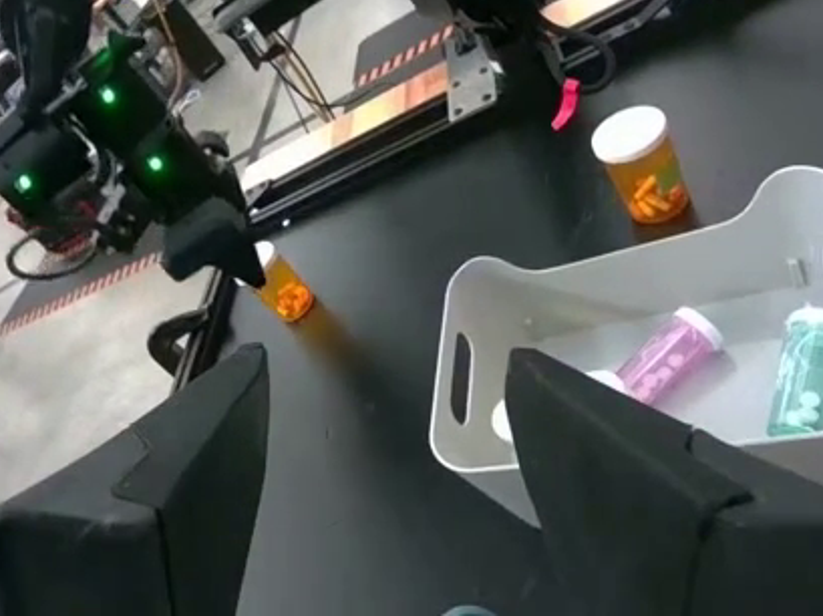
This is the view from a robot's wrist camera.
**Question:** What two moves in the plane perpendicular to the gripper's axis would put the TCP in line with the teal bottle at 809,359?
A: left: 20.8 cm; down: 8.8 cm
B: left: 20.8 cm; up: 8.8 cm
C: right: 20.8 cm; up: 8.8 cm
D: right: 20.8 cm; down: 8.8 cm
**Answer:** D

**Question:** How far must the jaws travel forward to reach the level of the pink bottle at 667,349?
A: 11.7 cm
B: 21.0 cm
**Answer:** B

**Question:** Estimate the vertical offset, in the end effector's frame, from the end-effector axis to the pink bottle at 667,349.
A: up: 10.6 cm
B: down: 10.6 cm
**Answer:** B

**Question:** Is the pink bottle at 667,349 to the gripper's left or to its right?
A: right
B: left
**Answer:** A

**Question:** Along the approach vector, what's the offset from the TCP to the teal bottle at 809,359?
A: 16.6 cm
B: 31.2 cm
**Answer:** A

